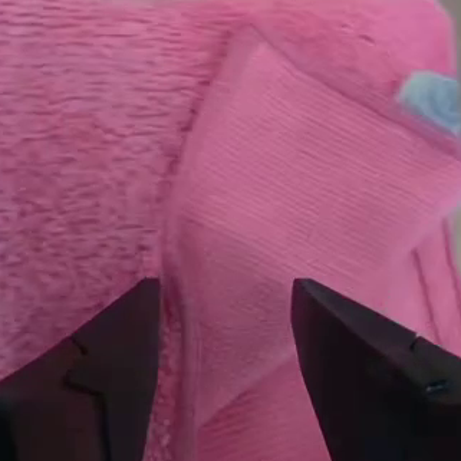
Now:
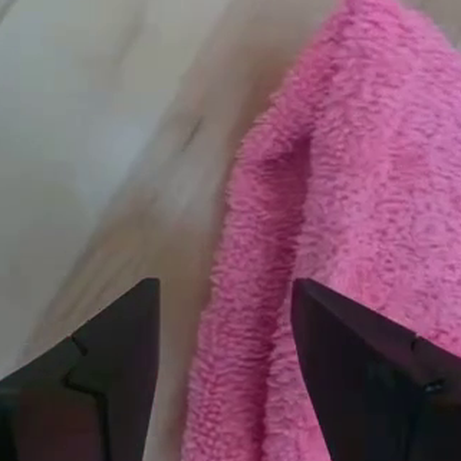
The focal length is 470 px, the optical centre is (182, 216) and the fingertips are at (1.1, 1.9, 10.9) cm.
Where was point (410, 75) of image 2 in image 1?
[4, 49]
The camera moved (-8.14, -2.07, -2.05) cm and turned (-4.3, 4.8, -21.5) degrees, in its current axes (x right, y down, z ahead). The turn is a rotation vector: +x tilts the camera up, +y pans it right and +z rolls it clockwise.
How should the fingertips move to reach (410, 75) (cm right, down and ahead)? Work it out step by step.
Match in image 1: (4, 49)
Lens distortion: small
Without the rotation = (4, 49) rotated by (4.3, -4.8, 21.5) degrees = (38, -63)
Parallax in x = 38 - 410 = -372 px
Pixels from centre = 38 - 182 = -144 px
Depth = (focal length * move right - pixels from centre * move ahead) / parallax = (470 * (-8.14) - (-144) * (-2.05)) / (-372) = (-3825.8 - 295.2) / (-372) = -4121 / (-372) = 11.1 cm
Right of the camera = (x - centre x) * depth / focal length = (410 - 182) * 11.1 / 470 = 5.4 cm
Down from the camera = (y - centre y) * depth / focal length = (75 - 216) * 11.1 / 470 = -3.3 cm
From the fingertips = (right, down, depth) - fingertips = (5.4, -3.3, 11.1) - (1.1, 1.9, 10.9) = (4.3, -5.2, 0.2) cm
Would closing now pinch that exact spot? no
